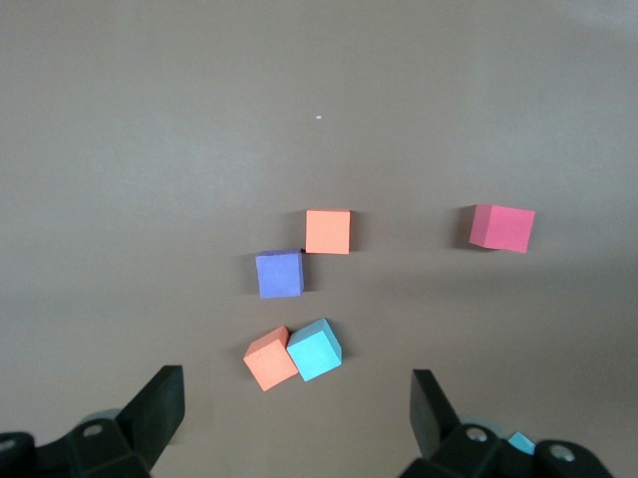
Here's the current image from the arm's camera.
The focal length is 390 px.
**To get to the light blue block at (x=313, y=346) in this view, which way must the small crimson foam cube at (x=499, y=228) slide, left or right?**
left

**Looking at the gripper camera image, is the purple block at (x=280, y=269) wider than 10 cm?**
no

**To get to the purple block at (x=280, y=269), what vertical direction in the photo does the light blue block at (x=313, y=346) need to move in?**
up

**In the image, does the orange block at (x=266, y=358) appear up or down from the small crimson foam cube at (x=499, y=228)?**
down

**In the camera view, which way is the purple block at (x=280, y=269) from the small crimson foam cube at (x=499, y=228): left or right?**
left

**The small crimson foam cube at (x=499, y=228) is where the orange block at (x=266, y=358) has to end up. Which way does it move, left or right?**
right

